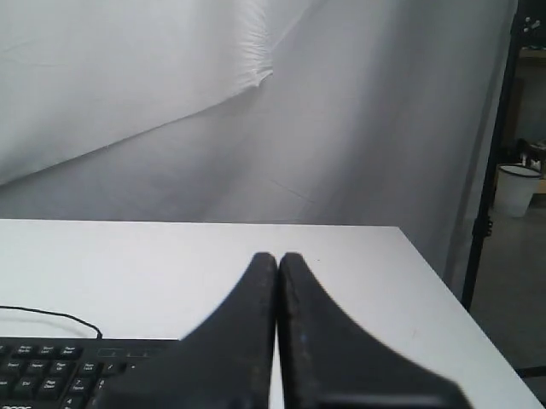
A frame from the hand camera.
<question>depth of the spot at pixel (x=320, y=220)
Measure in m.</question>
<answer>0.974 m</answer>
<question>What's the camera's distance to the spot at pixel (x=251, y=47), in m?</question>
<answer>0.830 m</answer>
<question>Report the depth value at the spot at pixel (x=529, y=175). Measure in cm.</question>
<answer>302.4 cm</answer>
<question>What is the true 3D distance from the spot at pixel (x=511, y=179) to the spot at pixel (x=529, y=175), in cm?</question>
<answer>12.1 cm</answer>
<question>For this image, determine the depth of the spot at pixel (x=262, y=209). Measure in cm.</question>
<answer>95.4 cm</answer>
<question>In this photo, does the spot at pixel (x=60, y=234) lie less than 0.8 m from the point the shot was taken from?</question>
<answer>Yep</answer>
